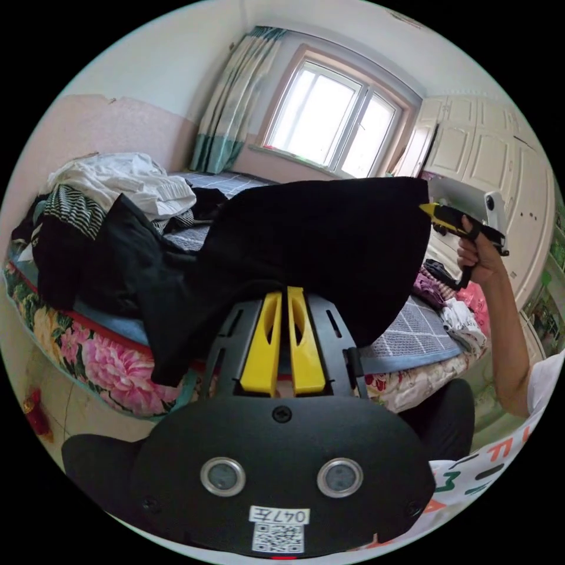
What distance is the spot at pixel (257, 180) from the camera at?
[A] 173 cm
[B] 118 cm
[A] 173 cm
What distance separates the spot at pixel (176, 224) from the spot at pixel (333, 176)?
[A] 116 cm
[B] 210 cm
[B] 210 cm
How far back from the lens is the spot at pixel (209, 218)?
[A] 11 cm
[B] 47 cm
[C] 96 cm
[D] 23 cm
[B] 47 cm
Say how far the spot at pixel (259, 161) is from the spot at pixel (323, 163).
[A] 137 cm
[B] 55 cm
[C] 86 cm
[C] 86 cm
Tell me the distance from the viewpoint to the spot at pixel (323, 163).
[A] 685 cm
[B] 1328 cm
[C] 353 cm
[D] 182 cm
[D] 182 cm
how far away is the spot at pixel (176, 224) from the camera in this shot
[A] 39 cm
[B] 72 cm
[A] 39 cm
Guess how far the spot at pixel (157, 213) is from the lens.
[A] 15 cm
[B] 9 cm
[C] 26 cm
[C] 26 cm
What is the depth value of the spot at pixel (333, 176)?
[A] 180 cm
[B] 107 cm
[A] 180 cm
